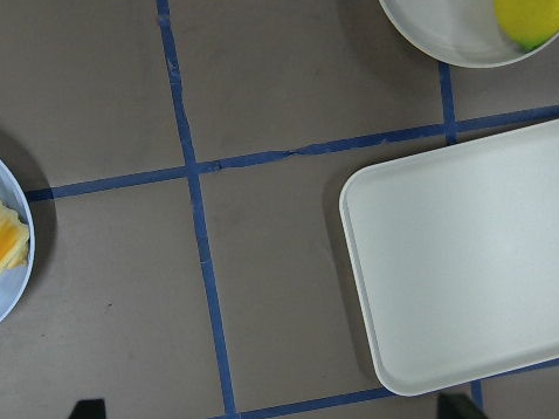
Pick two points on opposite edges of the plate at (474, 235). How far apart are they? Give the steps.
Physical size ≈ 22.4 cm
Edges: (463, 144), (518, 368)
Size in pixels = √((518 − 463)² + (368 − 144)²) = 231 px
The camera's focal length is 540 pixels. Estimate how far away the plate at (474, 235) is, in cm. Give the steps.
Distance = focal length × physical size / size in pixels = 540 × 22.4 / 231 = 52.4 cm
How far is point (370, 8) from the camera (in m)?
0.478
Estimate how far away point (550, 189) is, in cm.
50.4
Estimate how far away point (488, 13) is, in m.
0.477
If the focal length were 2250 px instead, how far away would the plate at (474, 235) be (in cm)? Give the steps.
Distance = focal length × physical size / size in pixels = 2250 × 22.4 / 231 = 218.2 cm
